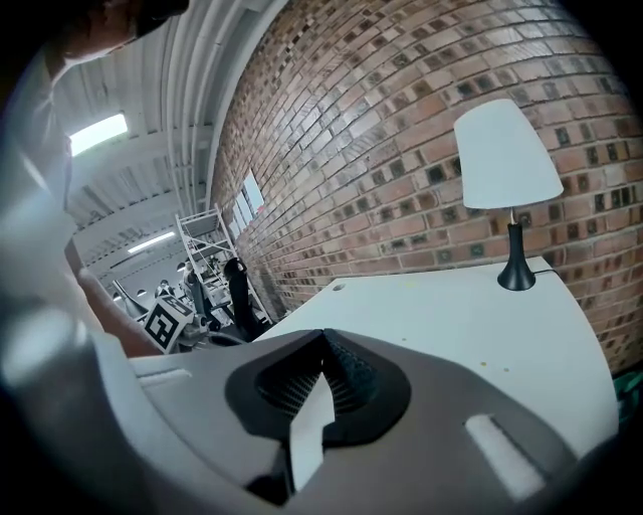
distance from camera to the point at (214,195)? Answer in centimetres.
About 205 cm
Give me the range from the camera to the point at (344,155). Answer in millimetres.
About 497 mm
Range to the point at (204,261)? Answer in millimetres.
About 1919 mm
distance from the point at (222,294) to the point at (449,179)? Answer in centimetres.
About 261 cm
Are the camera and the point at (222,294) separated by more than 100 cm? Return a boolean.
True
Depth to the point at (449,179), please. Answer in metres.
About 0.31 m
